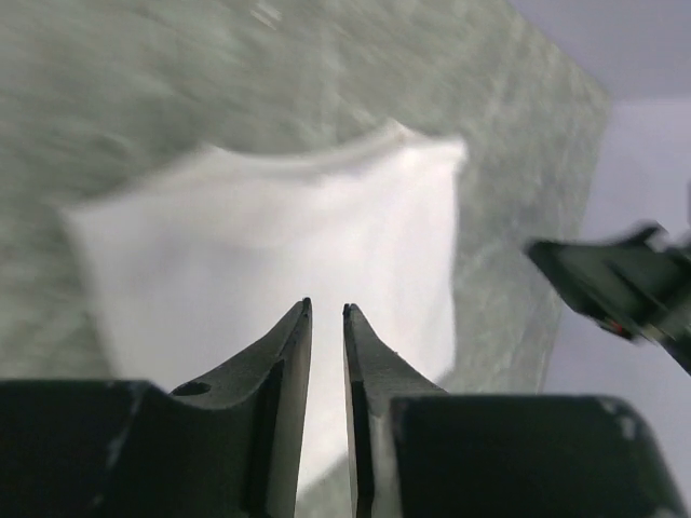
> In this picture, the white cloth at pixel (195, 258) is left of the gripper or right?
left
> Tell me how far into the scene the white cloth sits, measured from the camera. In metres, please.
0.218 meters
